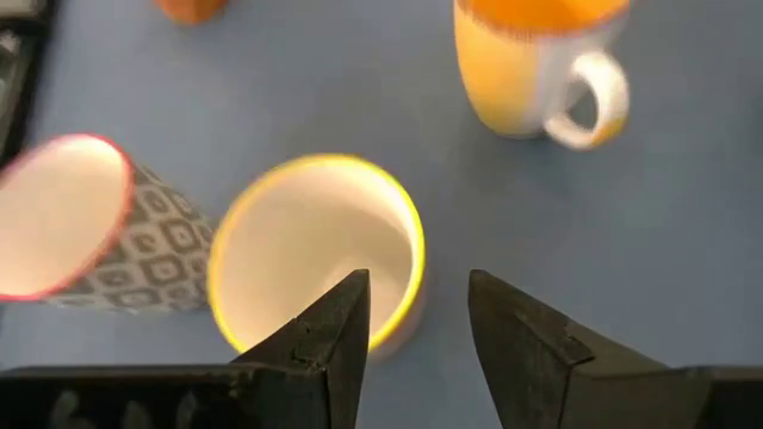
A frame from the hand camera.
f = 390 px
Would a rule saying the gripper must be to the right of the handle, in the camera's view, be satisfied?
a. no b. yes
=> a. no
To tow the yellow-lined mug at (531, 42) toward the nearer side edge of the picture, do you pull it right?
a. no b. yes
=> b. yes
